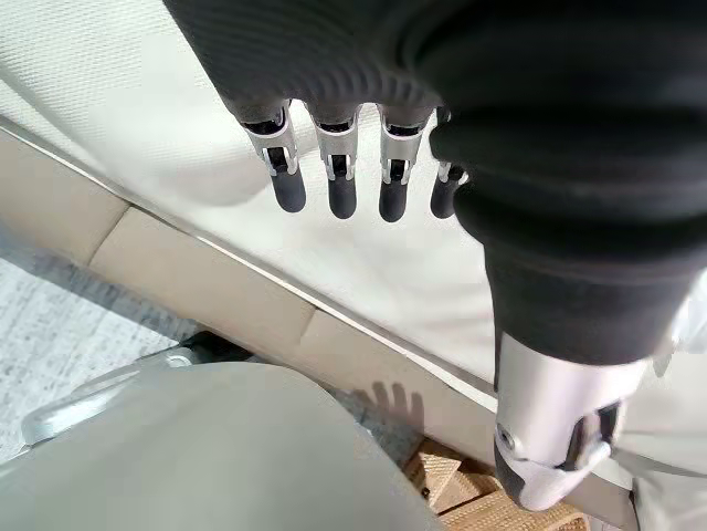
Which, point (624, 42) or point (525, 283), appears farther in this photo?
point (525, 283)

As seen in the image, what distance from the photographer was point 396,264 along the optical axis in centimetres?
30.1

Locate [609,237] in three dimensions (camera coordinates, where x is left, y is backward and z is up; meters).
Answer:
(-0.036, -0.050, 0.007)

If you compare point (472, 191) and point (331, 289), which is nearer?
point (472, 191)

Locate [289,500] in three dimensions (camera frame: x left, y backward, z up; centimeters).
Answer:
(1.9, -9.6, -6.0)

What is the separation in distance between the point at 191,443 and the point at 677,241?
0.134 metres

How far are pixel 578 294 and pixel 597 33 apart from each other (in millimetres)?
36

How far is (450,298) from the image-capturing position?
0.301 m

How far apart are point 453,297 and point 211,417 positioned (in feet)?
0.727

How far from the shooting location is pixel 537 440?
7.6 centimetres

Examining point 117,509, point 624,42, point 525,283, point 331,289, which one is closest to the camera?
point 624,42

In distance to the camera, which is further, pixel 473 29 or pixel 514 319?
pixel 514 319

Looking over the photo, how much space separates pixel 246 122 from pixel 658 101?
4.24 inches

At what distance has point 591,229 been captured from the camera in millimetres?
50

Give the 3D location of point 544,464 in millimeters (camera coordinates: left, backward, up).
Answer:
(-42, -78, -40)

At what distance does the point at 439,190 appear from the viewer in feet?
0.510

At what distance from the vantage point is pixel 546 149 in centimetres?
4.8

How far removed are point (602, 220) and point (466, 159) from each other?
0.023m

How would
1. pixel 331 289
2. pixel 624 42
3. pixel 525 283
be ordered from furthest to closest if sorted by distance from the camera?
pixel 331 289
pixel 525 283
pixel 624 42

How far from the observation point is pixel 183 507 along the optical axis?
0.310ft

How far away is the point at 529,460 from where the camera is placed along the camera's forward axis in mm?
80

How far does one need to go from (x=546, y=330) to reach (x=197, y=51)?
95 millimetres

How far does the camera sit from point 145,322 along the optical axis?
59.4 cm
